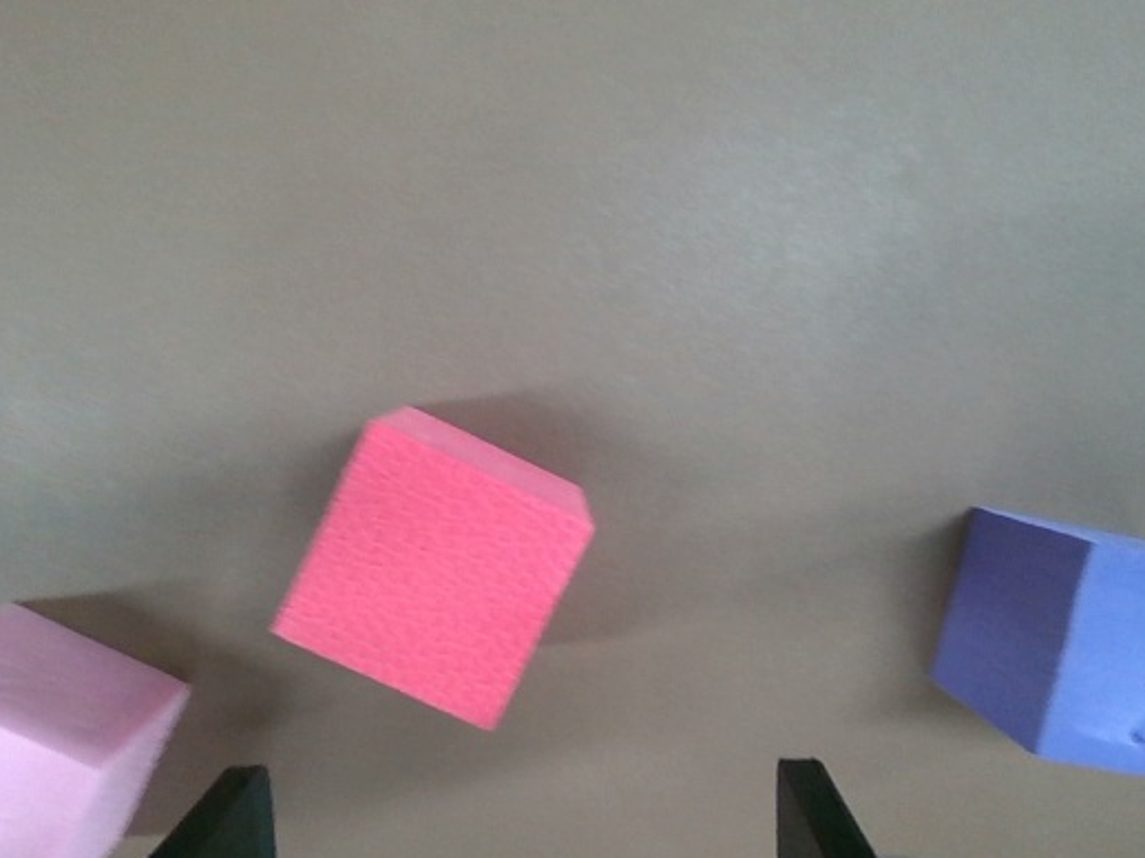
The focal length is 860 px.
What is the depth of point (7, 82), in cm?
24.9
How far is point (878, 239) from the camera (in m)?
0.27
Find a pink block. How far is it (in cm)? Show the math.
Location: (447, 549)
Edges: (328, 513), (547, 618)
Span in pixels = sqrt((547 - 328)^2 + (618 - 513)^2) = 243 px
Physical span ≈ 6.0 cm
Distance from the camera = focal length * physical span / span in pixels = 860 * 6.0 / 243 = 21.2 cm
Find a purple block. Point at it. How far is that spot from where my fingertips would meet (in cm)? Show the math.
Where the fingertips would meet: pixel (525, 777), depth ≈ 16.4 cm
Purple block: pixel (1115, 651), depth ≈ 22.7 cm
Ahead = object depth - fingertip depth = 22.7 - 16.4 = 6.3 cm
Right of the fingertips ≈ 15.3 cm
Down from the fingertips ≈ -1.0 cm
Total distance = sqrt(ahead^2 + right^2 + down^2) = sqrt(6.3^2 + 15.3^2 + (-1.0)^2) = 16.6 cm
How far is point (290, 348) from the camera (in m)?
0.26
